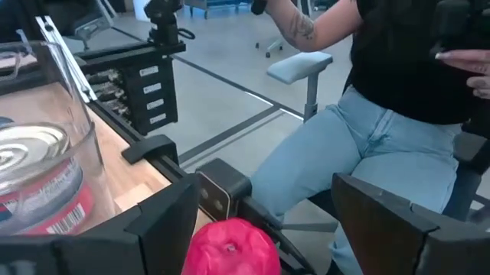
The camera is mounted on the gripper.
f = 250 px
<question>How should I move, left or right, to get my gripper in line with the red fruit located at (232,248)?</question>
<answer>Left, as far as I can tell.</answer>
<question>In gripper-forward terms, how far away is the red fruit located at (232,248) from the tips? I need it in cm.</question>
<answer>The red fruit located at (232,248): 2.8 cm.</answer>
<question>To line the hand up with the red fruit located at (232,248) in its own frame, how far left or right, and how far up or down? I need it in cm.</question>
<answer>Go 1.9 cm to the left and 6.4 cm down.</answer>
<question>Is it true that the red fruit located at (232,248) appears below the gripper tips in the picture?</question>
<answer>Yes.</answer>
